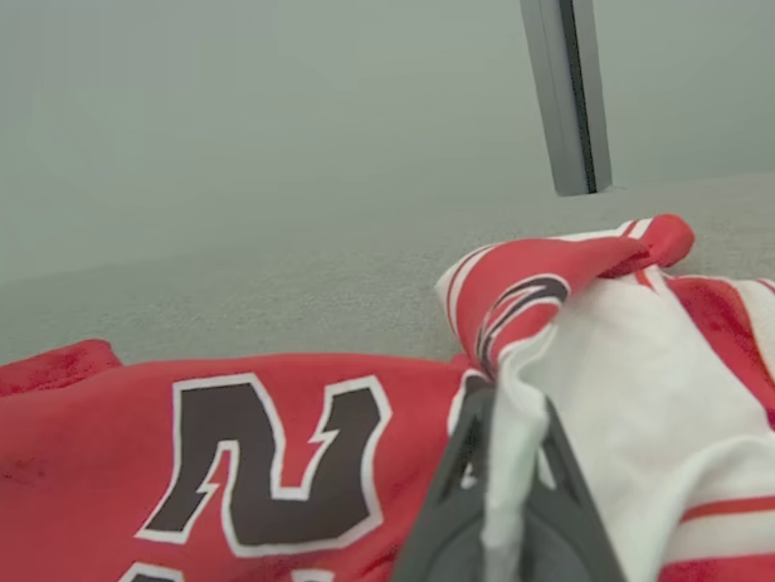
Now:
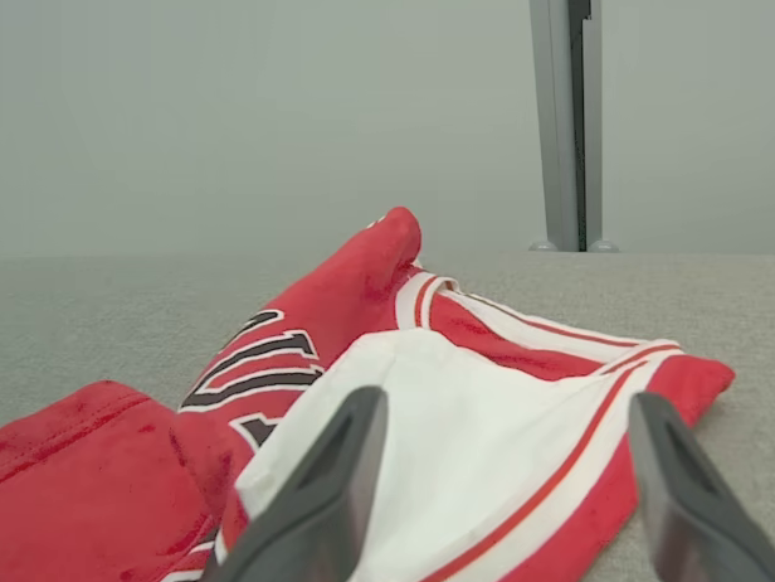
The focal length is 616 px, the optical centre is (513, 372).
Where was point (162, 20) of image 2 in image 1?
[132, 18]
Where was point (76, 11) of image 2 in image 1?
[44, 22]
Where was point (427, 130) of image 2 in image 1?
[416, 94]
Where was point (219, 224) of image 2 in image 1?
[219, 223]
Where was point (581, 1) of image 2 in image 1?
out of view
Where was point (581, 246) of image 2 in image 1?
[590, 196]
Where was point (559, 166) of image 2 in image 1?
[558, 114]
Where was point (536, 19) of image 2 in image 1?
out of view
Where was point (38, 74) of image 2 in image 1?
[17, 93]
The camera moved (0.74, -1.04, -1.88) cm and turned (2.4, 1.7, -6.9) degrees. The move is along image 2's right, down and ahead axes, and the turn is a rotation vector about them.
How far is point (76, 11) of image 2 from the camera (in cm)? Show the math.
Match in image 1: (44, 22)
Lens distortion: too large to triangulate
Depth by eye ≈ 67.9 cm
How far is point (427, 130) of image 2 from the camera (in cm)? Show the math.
Match in image 1: (416, 94)
Lens distortion: small
With the camera's turn undone = (416, 94) rotated by (-2.4, -1.7, 6.9) degrees = (431, 113)
Parallax in y = 113 − 130 = -17 px
Pixels from centre = 113 − 372 = -259 px
Depth = (focal length × move down − pixels from centre × move ahead) / parallax = (616 × (-1.04) − (-259) × (-1.88)) / (-17) = (-640.64 − 486.92) / (-17) = -1127.56 / (-17) = 66.3 cm
